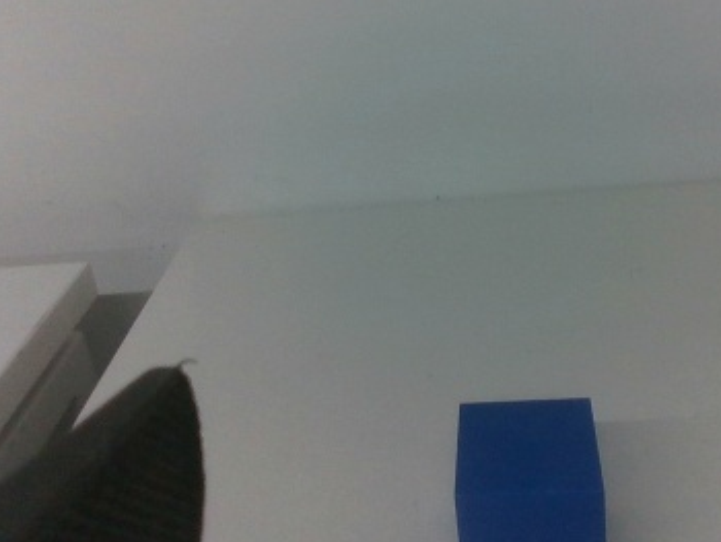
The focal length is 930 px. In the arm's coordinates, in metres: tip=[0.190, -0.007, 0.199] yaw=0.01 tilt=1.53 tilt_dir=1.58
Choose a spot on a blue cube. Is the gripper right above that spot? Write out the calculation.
Blue cube: pixel (528, 493)
Going straight down, the gripper lands: below the picture
Gap right in the picture ≈ 0.011 m
Gap up in the picture ≈ 0.149 m
Picture right, in the arm's axes = (cos(yaw), sin(yaw)) = (cos(0.01), sin(0.01)) = (1.000, 0.010)
Picture up, in the arm's axes = (-sin(yaw), cos(yaw)) = (-0.010, 1.000)
Move = gap right × picture right + gap up × picture up = 0.011 × (1.000, 0.010) + 0.149 × (-0.010, 1.000) = (0.010, 0.149) m
Target = tip + move = (0.190, -0.007) + (0.010, 0.149) = (0.200, 0.142) m
Length of the move = √(0.010² + 0.149²) = 0.149 m
Lined up (within 0.02 m)? 0.149 ≥ 0.02, so no
